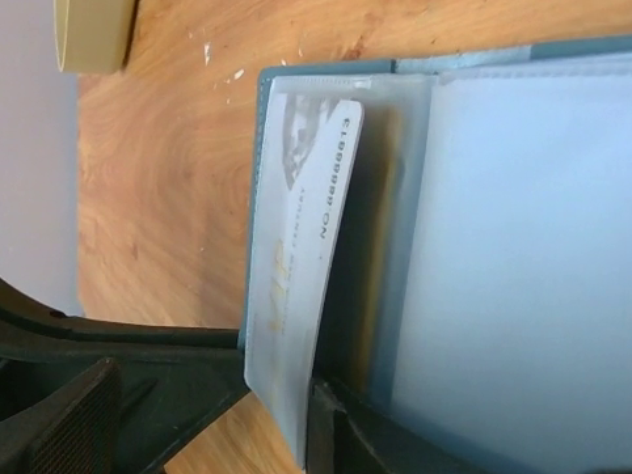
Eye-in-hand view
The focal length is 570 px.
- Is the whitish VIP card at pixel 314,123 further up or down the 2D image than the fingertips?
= up
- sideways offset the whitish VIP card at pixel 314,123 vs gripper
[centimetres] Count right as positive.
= +2
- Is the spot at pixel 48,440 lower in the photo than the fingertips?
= yes
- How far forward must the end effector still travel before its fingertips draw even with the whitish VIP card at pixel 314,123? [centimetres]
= 3
